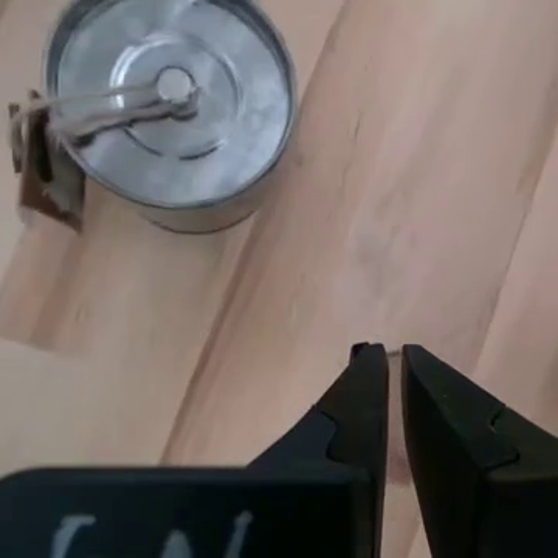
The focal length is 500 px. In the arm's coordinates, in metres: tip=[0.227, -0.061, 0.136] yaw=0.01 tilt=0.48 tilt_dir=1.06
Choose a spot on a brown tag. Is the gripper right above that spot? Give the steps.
Brown tag: pixel (53, 177)
Where the gripper would land: (298, 339)
Gap right in the image ≈ -0.089 m
Gap up in the image ≈ 0.056 m
Image right, in the arm's axes = (cos(yaw), sin(yaw)) = (cos(0.01), sin(0.01)) = (1.000, 0.010)
Image up, in the arm's axes = (-sin(yaw), cos(yaw)) = (-0.010, 1.000)
Move = gap right × image right + gap up × image up = -0.089 × (1.000, 0.010) + 0.056 × (-0.010, 1.000) = (-0.090, 0.055) m
Goal = tip + move = (0.227, -0.061) + (-0.090, 0.055) = (0.137, -0.006) m
Distance to move = √((-0.090)² + 0.055²) = 0.105 m
Lined up (within 0.02 m)? 0.105 ≥ 0.02, so no
